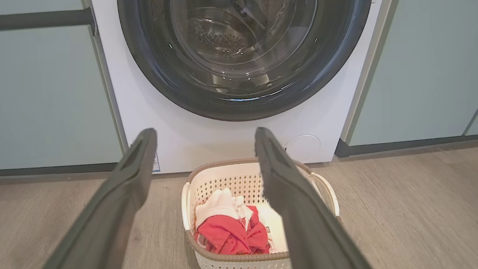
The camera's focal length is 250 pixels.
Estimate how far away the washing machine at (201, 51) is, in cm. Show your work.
Actual size ≈ 59.9 cm
Opposite edges: (102, 51), (366, 51)
Apparent size = 366 − 102 = 264 px
Depth = focal length × actual size / apparent size = 250 × 59.9 / 264 = 56.7 cm
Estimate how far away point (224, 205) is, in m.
0.54
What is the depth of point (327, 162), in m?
0.82
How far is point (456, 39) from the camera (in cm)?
59.0
